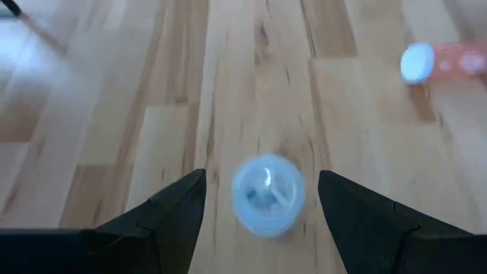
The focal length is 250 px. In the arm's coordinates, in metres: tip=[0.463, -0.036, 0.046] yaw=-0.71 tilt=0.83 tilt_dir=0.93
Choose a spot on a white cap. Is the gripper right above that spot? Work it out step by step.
White cap: pixel (265, 195)
Where the gripper would land: (268, 182)
Offset right in the image ≈ -0.001 m
Offset up in the image ≈ -0.007 m
Image right, in the arm's axes = (cos(yaw), sin(yaw)) = (cos(-0.71), sin(-0.71)) = (0.758, -0.652)
Image up, in the arm's axes = (-sin(yaw), cos(yaw)) = (0.652, 0.758)
Move = offset right · image right + offset up · image up = -0.001 · (0.758, -0.652) + (-0.007) · (0.652, 0.758) = (-0.005, -0.005) m
Target = tip + move = (0.463, -0.036) + (-0.005, -0.005) = (0.458, -0.041) m
Distance to move = √((-0.005)² + (-0.005)²) = 0.007 m
Lined up (within 0.02 m)? 0.007 < 0.02, so yes
